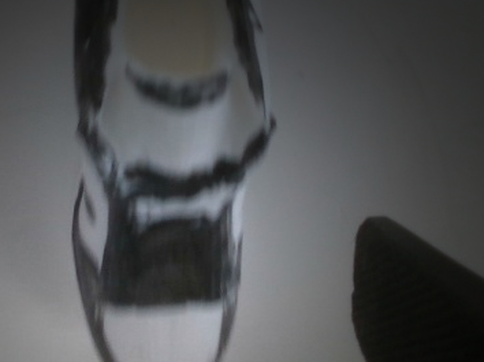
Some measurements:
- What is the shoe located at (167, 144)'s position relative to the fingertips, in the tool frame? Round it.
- Left: 0.00 m / up: 0.01 m / forward: 0.05 m
